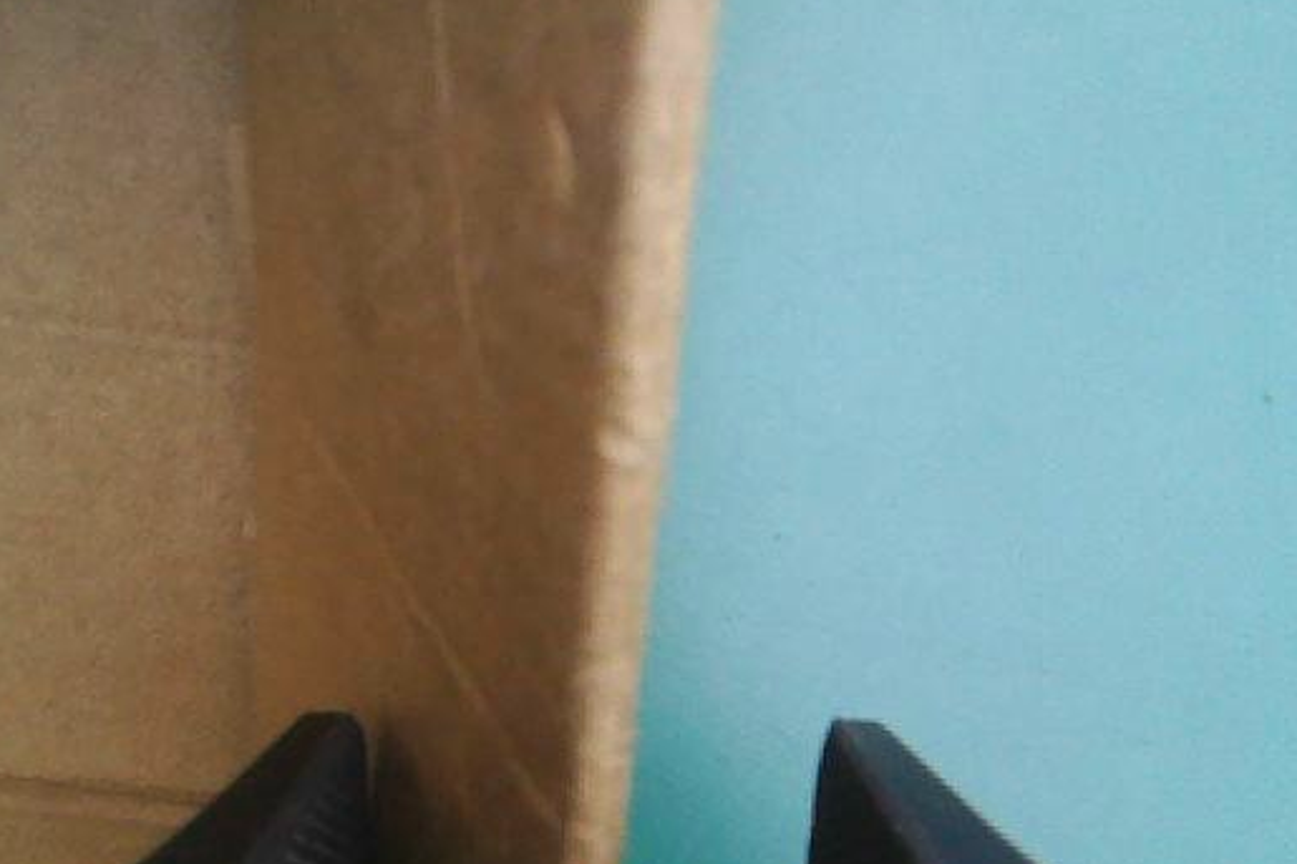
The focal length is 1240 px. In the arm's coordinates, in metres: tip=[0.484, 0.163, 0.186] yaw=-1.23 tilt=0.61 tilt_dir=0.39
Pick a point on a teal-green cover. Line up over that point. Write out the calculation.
Teal-green cover: pixel (1031, 434)
Where the gripper would land: (599, 802)
Error right in the image: about 0.076 m
Error up in the image: about 0.065 m
Image right, in the arm's axes = (cos(yaw), sin(yaw)) = (cos(-1.23), sin(-1.23)) = (0.334, -0.942)
Image up, in the arm's axes = (-sin(yaw), cos(yaw)) = (0.942, 0.334)
Move = error right * image right + error up * image up = 0.076 * (0.334, -0.942) + 0.065 * (0.942, 0.334) = (0.087, -0.050) m
New position = tip + move = (0.484, 0.163) + (0.087, -0.050) = (0.571, 0.113) m
Length of the move = sqrt(0.087^2 + (-0.050)^2) = 0.100 m
Lined up before moving (within 0.02 m)? 0.100 >= 0.02, so no
